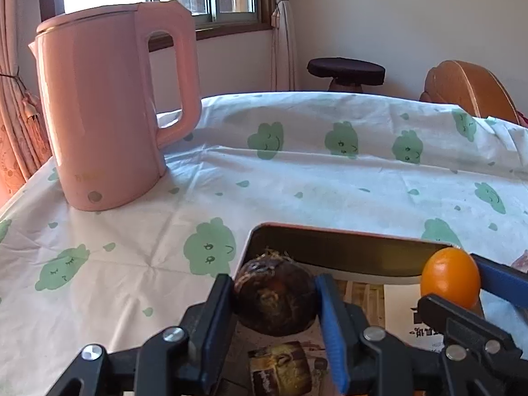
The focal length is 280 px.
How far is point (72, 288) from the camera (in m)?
0.185
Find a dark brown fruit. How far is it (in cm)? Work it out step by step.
Position in the image: (275, 297)
Edge pixels: (235, 294), (316, 294)
Size in the image = 316 − 235 = 81 px
Physical size ≈ 3.2 cm
Depth = focal length × physical size ÷ size in the image = 280 × 3.2 ÷ 81 = 11.1 cm
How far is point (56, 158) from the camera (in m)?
0.235
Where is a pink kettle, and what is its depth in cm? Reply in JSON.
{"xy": [93, 65], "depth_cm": 19.3}
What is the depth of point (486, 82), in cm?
97.7
